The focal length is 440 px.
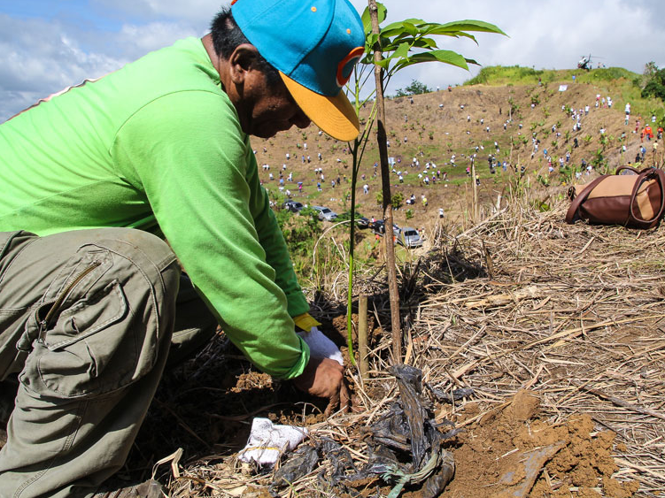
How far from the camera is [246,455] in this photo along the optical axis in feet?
4.39

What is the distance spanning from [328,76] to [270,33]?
0.20m

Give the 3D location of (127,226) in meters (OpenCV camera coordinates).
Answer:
(-0.67, -0.07, 1.44)

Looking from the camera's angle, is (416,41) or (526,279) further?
(526,279)

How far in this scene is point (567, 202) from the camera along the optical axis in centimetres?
315

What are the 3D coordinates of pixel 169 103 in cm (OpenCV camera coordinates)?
(-42, -38, 115)

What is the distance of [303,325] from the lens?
70.3 inches

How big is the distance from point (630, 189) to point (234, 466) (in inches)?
106

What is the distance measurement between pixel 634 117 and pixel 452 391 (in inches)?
428

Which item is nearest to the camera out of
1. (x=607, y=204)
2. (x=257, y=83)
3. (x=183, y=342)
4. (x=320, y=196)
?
(x=257, y=83)

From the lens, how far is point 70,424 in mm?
1106

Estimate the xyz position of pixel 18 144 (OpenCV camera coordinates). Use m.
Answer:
(-0.91, -0.30, 1.29)

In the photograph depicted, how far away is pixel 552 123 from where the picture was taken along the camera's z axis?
478 inches

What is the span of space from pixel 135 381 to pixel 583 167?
6.08 meters

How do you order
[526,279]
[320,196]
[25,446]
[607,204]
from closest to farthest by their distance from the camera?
1. [25,446]
2. [526,279]
3. [607,204]
4. [320,196]

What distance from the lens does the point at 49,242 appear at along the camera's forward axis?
1.21m

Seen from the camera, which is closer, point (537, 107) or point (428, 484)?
point (428, 484)

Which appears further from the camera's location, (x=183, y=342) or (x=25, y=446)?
(x=183, y=342)

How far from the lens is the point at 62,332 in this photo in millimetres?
1084

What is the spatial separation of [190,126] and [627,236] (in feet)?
8.55

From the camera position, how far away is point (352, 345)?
5.94 ft

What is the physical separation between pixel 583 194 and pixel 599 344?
1480 millimetres

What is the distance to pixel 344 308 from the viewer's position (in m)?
2.20
